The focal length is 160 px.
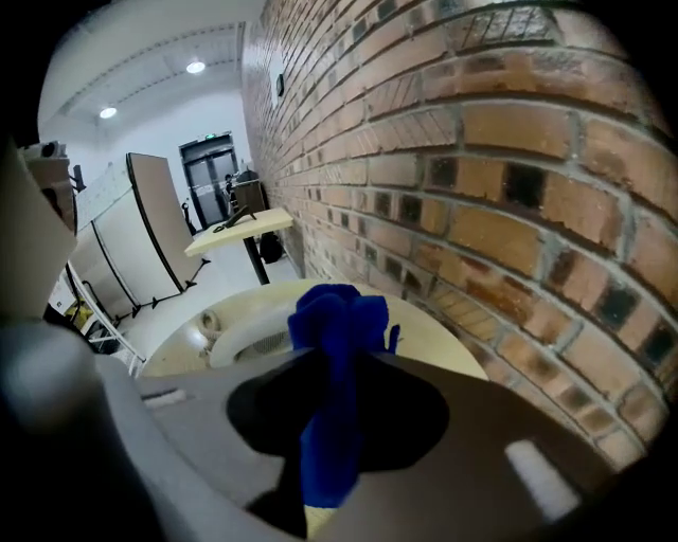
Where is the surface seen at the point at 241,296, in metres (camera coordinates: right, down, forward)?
(-0.238, 0.064, 0.343)

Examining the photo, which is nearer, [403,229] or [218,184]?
[403,229]

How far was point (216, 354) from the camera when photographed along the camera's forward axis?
0.525 feet

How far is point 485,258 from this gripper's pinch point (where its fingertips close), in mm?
200

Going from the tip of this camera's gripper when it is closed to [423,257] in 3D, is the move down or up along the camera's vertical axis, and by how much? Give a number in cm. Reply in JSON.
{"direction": "up", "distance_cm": 7.4}

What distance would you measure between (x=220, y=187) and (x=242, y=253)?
380.6cm

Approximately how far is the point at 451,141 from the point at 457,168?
34mm

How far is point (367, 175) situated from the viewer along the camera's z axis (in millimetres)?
290

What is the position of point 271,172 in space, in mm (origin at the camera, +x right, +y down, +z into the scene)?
(-652, -930, 1304)

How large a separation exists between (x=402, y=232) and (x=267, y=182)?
2.12m

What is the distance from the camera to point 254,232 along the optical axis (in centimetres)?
75.9

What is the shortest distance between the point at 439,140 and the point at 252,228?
87.6 cm

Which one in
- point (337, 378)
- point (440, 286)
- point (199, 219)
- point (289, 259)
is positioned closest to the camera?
point (337, 378)

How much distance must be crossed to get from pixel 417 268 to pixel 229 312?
0.39 m

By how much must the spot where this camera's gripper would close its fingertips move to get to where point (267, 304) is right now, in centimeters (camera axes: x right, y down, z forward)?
(-15.0, 2.0, 21.4)

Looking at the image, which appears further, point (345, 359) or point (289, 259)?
point (289, 259)

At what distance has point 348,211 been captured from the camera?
1.319ft

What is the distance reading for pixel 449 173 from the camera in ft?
0.51

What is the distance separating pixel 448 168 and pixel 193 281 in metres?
2.79

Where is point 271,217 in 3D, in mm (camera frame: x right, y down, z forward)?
(-439, -336, 944)

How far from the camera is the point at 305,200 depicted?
2.249ft

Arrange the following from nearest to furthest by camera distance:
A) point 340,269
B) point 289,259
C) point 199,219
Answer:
1. point 340,269
2. point 289,259
3. point 199,219

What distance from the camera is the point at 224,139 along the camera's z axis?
147.61 inches

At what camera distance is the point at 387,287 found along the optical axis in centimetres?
36.5

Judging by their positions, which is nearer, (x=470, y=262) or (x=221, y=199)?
(x=470, y=262)

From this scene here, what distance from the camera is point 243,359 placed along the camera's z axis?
17.2cm

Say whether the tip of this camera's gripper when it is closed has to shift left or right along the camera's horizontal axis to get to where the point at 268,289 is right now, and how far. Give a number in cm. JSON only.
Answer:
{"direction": "left", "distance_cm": 16.5}
